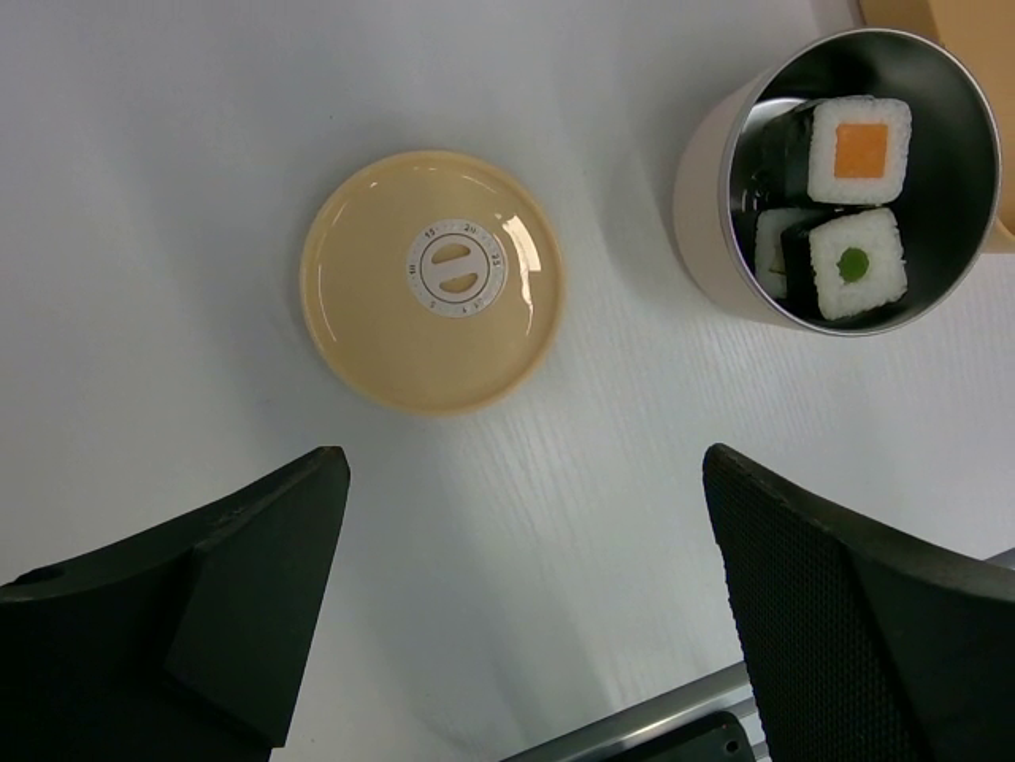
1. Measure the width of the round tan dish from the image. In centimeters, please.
11.5
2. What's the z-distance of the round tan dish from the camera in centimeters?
27.4
